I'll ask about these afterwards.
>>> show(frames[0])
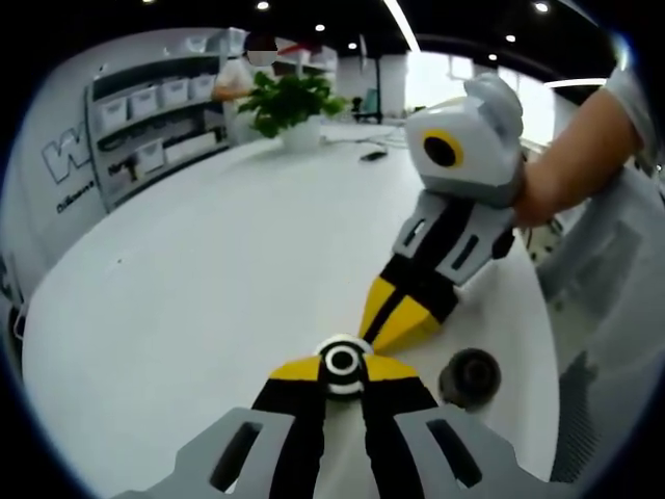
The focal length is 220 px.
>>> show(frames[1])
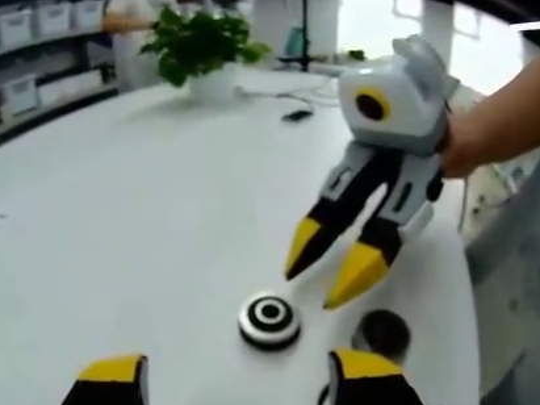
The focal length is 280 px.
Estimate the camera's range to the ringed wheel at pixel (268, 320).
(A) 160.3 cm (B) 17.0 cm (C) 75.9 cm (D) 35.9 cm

B

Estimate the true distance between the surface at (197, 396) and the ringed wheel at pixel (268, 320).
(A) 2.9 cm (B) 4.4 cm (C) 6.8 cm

C

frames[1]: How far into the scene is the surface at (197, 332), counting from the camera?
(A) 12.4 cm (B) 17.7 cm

B

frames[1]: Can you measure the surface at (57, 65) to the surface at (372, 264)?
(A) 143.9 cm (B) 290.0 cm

B

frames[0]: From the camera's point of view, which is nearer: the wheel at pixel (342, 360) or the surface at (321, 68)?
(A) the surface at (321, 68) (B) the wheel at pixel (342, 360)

B

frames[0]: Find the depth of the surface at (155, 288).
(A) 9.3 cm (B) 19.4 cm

B

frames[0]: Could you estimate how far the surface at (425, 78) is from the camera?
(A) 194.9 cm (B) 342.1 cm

B

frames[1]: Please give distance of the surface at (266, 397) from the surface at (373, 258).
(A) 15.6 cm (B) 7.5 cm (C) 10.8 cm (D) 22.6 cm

C

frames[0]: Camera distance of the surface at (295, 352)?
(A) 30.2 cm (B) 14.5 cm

B

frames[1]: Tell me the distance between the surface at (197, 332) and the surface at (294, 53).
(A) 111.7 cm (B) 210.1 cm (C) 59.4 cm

B

